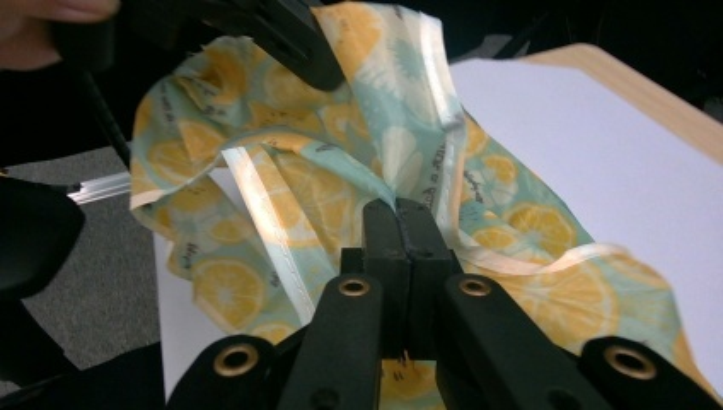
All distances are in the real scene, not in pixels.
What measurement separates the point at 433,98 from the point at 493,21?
1.553m

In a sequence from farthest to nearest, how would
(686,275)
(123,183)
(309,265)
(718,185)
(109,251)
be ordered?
(123,183), (109,251), (718,185), (686,275), (309,265)

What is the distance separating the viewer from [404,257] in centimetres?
7.9

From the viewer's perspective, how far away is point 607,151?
1.198 ft

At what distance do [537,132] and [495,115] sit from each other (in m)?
0.047

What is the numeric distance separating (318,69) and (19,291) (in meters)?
0.266

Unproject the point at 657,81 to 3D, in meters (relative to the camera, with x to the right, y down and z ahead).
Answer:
(1.102, -0.458, 1.366)

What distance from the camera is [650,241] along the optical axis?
0.299 meters

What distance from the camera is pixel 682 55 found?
1.297m

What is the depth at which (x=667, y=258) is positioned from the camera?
28.8 cm

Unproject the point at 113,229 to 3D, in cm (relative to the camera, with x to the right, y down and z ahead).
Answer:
(-76.2, 7.8, 113.5)

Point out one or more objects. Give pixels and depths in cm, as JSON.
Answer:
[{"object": "bag", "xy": [316, 183], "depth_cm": 12.8}]

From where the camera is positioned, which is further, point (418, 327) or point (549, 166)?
point (549, 166)

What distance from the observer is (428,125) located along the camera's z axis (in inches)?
4.23

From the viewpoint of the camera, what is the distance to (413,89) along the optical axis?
0.356ft

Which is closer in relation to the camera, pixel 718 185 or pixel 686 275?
pixel 686 275

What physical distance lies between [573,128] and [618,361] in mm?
393

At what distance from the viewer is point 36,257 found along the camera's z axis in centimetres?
25.8
